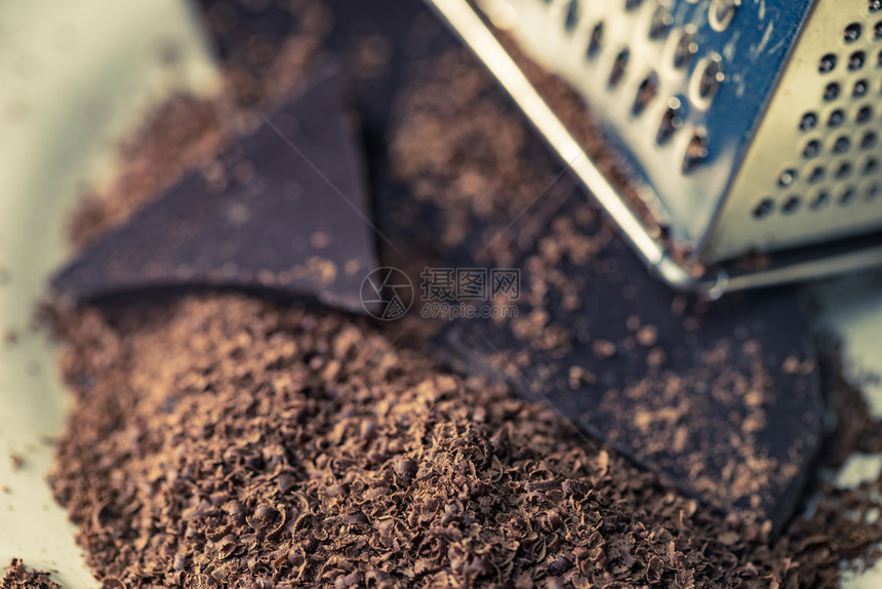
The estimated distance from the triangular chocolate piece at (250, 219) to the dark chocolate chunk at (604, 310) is 0.046 m.
